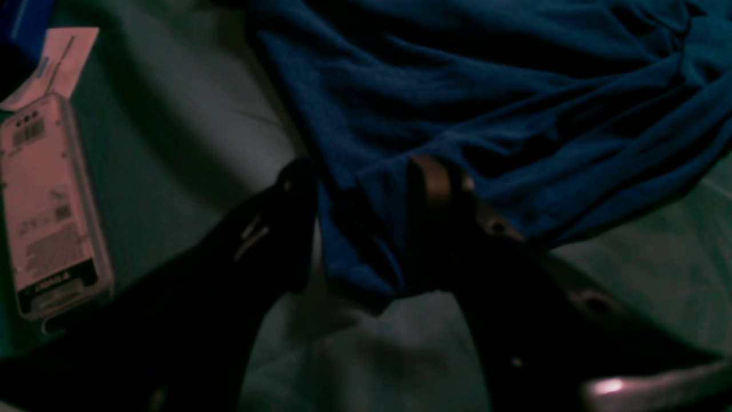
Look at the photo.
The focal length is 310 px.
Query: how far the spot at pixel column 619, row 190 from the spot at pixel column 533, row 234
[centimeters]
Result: 6.3 cm
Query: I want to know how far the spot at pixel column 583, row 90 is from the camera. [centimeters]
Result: 19.5 cm
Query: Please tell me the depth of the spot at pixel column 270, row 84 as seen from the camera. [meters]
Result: 0.205 m
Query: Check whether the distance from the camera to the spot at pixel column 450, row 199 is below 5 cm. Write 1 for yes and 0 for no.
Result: 0
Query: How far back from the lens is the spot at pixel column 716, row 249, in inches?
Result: 7.1 in
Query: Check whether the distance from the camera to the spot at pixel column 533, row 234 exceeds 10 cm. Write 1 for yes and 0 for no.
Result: 1
